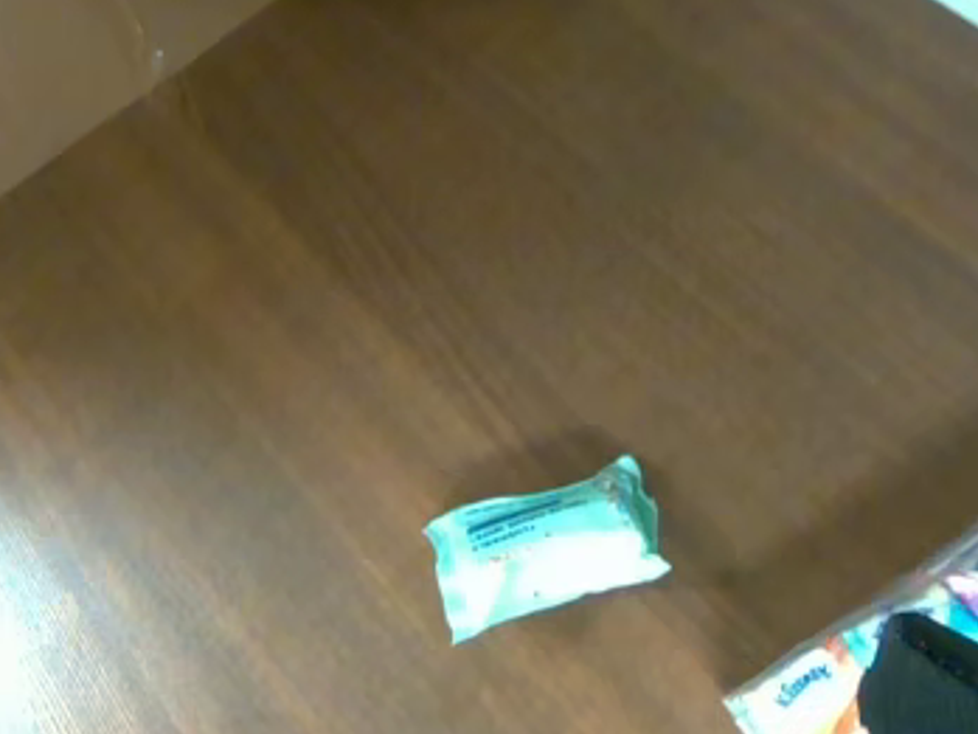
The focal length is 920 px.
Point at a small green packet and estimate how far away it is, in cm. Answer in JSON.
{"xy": [549, 546], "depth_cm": 45.0}
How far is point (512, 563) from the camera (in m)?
0.451
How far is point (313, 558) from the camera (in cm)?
50.2
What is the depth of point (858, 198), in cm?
55.4
